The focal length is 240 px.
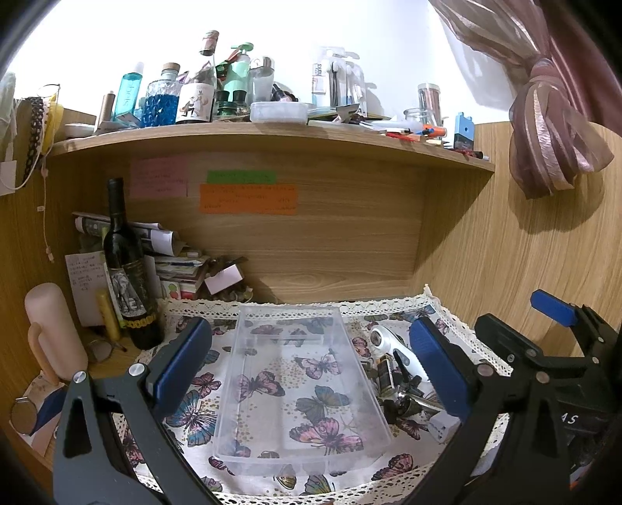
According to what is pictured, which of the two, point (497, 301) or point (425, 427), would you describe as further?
point (497, 301)

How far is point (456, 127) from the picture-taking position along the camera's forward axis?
1.135 feet

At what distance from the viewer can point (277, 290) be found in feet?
1.80

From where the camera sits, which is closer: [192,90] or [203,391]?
[192,90]

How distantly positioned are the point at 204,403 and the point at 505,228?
532 mm

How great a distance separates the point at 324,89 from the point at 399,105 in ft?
0.70

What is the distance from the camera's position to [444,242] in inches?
18.78

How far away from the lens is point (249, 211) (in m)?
0.48

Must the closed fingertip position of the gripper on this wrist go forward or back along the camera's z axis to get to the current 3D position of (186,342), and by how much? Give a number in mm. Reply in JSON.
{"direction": "back", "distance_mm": 49}

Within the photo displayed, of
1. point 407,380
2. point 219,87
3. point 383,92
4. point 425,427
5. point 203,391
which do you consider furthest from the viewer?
point 383,92

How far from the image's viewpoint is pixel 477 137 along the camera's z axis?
34.3cm

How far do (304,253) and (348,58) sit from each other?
17.89 inches

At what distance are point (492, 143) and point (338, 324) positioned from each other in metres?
0.43

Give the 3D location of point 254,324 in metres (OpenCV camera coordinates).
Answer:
(-0.107, 0.140, 0.426)

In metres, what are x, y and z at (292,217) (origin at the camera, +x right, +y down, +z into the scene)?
(-0.038, -0.071, 0.506)

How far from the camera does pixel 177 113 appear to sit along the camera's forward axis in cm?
24.6

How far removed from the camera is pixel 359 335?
1.420ft

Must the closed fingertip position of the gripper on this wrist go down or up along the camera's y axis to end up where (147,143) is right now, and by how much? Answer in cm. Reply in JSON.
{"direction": "up", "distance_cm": 18.2}

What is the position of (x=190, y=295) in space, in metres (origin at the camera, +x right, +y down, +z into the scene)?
(-0.223, 0.084, 0.399)

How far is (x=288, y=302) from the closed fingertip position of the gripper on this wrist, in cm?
44.1

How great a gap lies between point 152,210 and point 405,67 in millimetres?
707

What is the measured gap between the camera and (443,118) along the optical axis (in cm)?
40.5

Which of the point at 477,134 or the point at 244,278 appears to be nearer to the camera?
the point at 477,134

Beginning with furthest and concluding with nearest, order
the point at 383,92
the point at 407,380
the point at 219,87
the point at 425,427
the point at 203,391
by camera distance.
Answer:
the point at 383,92 > the point at 219,87 > the point at 407,380 > the point at 203,391 > the point at 425,427

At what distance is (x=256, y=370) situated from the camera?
0.33 meters

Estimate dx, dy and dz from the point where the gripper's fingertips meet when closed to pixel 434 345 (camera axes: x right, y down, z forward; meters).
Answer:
(0.052, 0.005, -0.046)

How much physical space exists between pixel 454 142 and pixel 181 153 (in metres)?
0.54
